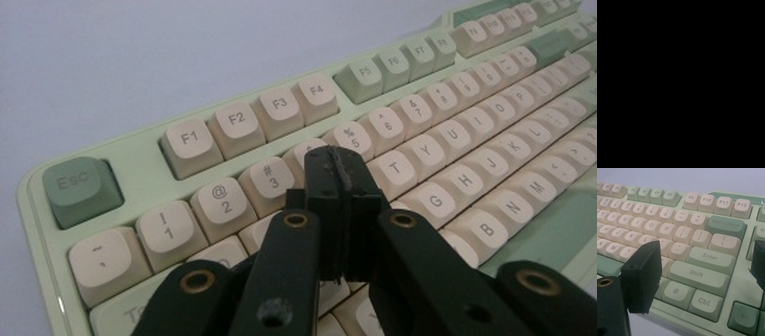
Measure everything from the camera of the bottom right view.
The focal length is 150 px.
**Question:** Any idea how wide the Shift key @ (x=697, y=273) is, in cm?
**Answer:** 1.6

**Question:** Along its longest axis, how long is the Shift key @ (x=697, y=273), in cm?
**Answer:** 4.9

